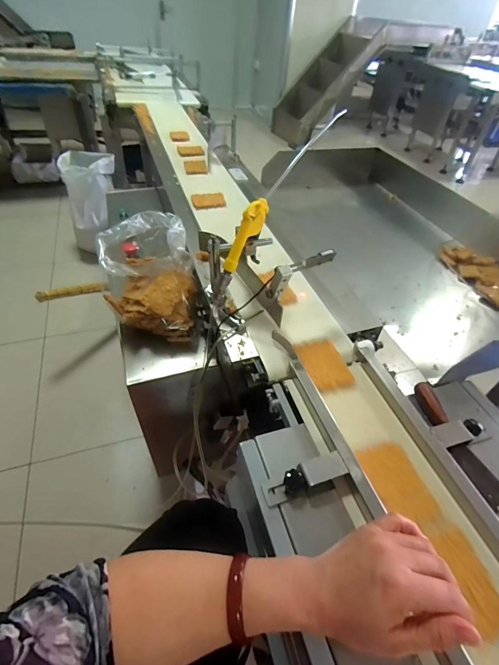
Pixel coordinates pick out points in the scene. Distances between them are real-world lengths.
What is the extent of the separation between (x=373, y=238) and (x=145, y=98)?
142.0 cm

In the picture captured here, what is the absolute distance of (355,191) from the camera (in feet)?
3.516

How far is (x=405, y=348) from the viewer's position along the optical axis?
60.0 cm

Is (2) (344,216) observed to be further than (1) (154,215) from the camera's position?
Yes

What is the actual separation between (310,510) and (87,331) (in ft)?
4.211

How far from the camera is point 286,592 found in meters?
0.305

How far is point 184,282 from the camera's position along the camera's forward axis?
698 millimetres

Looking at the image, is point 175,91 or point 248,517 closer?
point 248,517

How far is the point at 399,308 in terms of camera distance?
0.675 metres

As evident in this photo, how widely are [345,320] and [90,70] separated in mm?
2459

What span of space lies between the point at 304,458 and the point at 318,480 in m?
0.036

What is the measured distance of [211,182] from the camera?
0.997 m

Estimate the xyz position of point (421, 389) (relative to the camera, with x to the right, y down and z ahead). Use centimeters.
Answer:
(25.7, 8.4, 50.8)

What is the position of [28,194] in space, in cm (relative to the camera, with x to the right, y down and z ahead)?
(-148.2, -92.2, 228.5)

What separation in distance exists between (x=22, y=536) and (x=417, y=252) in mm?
1318

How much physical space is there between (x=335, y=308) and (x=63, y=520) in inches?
39.24

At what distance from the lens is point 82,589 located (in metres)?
0.300

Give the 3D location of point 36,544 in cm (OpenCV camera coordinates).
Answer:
(-60.2, 60.1, 96.6)

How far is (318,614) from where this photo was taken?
0.288m

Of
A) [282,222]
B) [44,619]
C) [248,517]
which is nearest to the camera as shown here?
[44,619]

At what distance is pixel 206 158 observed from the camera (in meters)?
1.091

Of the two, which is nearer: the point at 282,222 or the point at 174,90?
the point at 282,222

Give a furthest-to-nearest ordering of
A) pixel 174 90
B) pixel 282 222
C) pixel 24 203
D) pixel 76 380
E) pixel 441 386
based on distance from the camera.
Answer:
pixel 24 203 → pixel 174 90 → pixel 76 380 → pixel 282 222 → pixel 441 386
